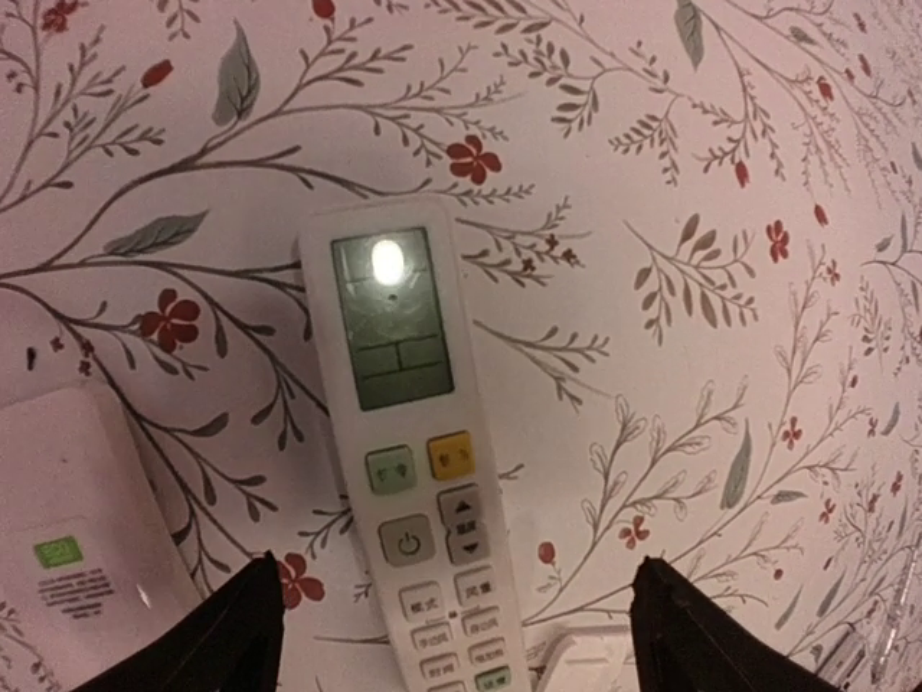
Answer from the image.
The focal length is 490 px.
remaining stroke from the fingertips to the white remote control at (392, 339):
1.3 inches
the white remote control lateral offset relative to the gripper:
Left by 0.6 inches
the white remote control above/below tool axis (wrist cam):
Up by 1.6 inches
